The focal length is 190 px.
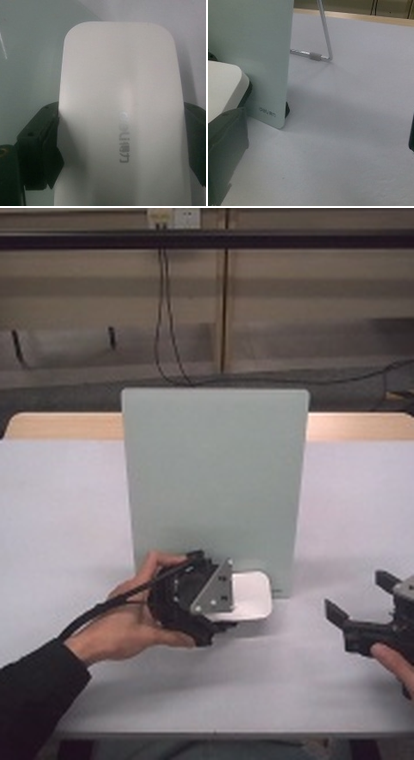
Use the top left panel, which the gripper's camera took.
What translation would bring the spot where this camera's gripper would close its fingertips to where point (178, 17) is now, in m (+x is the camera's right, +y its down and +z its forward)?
(0.051, -0.074, 0.035)

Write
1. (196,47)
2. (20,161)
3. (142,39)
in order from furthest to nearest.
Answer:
(196,47)
(142,39)
(20,161)

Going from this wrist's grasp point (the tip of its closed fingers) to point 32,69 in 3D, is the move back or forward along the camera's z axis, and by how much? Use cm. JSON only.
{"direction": "forward", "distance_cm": 8.3}

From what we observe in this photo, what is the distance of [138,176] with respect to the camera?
7.0cm

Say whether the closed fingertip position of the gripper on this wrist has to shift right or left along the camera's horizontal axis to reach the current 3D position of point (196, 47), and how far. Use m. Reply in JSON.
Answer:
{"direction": "right", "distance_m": 0.058}

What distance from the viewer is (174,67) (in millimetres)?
88

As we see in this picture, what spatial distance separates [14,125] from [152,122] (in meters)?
0.148

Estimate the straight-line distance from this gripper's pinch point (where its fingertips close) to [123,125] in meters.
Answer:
0.037

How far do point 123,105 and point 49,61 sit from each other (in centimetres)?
13.4

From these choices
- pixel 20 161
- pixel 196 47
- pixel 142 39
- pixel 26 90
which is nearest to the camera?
pixel 20 161

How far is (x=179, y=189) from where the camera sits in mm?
70

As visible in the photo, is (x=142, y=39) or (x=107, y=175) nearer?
(x=107, y=175)

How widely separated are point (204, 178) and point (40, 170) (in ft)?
0.194

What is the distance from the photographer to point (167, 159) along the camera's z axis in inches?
2.86

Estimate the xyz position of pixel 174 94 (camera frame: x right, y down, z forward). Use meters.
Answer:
(0.032, -0.004, 0.082)

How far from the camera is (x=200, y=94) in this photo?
121mm

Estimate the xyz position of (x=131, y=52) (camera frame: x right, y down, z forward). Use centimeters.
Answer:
(1.4, -2.4, 9.0)

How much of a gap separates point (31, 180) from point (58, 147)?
16 mm

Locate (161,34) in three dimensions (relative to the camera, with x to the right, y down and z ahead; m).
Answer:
(0.030, -0.035, 0.094)

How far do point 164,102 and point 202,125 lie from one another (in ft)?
0.058

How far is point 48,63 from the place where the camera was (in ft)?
0.619

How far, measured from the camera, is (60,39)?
0.195 metres

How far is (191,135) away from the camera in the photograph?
0.254 ft

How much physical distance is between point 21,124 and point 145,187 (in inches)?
5.61

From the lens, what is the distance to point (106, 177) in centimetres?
7.0
